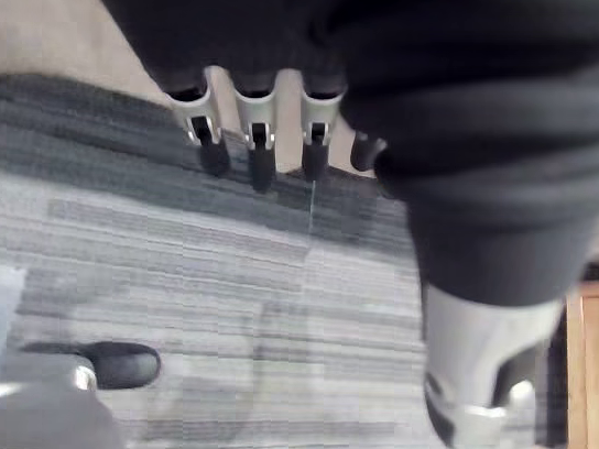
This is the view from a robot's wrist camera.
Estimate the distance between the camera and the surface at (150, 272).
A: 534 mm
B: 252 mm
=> A
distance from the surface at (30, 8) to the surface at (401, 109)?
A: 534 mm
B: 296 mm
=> B
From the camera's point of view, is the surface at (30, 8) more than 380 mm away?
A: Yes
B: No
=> B
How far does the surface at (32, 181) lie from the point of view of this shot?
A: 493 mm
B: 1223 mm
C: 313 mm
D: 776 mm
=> A
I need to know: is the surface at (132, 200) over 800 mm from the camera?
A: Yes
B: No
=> B
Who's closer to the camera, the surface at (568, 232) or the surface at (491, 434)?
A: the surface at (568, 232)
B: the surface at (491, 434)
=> A
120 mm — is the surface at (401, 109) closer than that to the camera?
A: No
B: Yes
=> B
